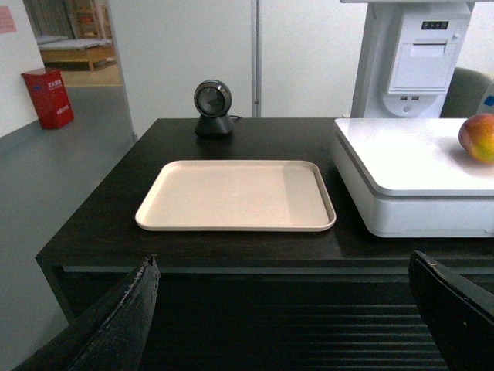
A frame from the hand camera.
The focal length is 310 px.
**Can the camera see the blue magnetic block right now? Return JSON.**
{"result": false}

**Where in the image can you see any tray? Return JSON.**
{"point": [236, 195]}

